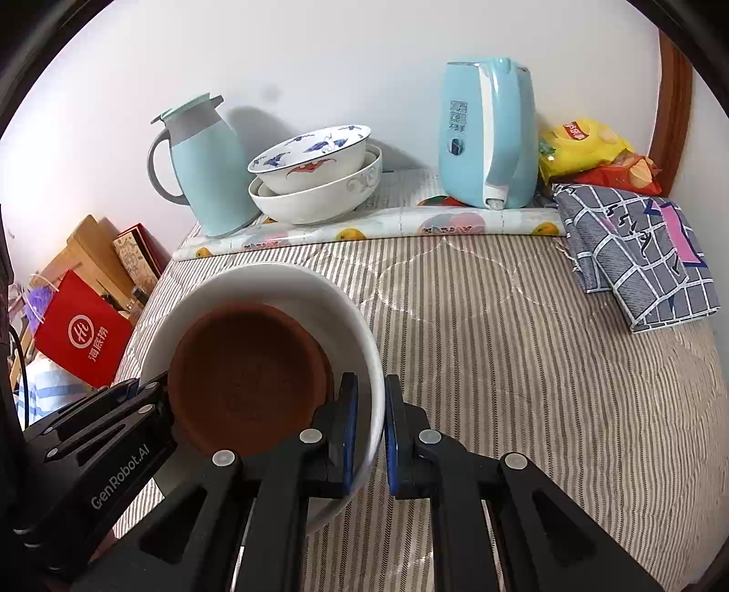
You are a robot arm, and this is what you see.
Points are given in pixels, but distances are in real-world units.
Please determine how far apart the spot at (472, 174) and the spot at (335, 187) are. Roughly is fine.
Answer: 17 centimetres.
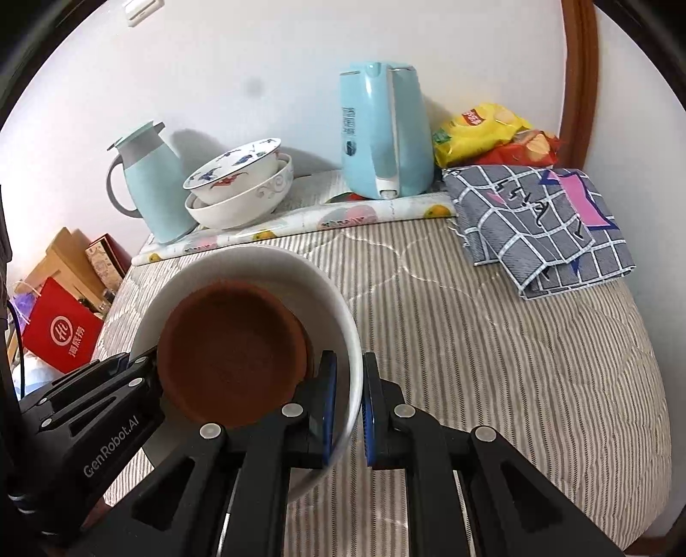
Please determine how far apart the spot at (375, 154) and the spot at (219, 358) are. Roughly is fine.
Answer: 26 centimetres.
